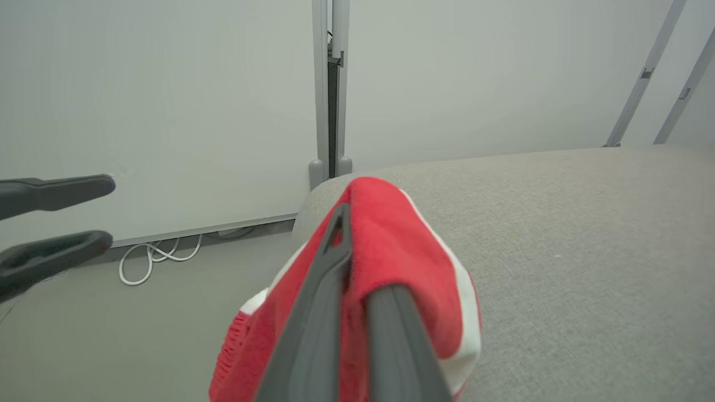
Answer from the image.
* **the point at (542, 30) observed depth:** 72.5 centimetres
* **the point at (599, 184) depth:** 39.1 centimetres
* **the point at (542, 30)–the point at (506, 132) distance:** 28.7 centimetres
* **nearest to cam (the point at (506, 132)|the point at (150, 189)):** the point at (150, 189)
